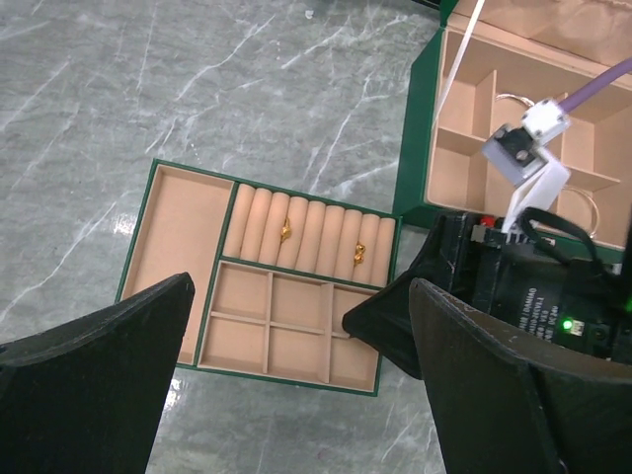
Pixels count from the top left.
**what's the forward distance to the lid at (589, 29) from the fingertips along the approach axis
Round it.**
11 in

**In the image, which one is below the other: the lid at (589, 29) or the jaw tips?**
The jaw tips

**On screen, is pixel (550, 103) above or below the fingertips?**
Above

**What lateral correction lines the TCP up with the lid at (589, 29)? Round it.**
Right: 10 in

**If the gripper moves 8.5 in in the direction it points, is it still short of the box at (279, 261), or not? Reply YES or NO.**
NO

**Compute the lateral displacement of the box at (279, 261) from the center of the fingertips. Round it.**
Left: 1 in

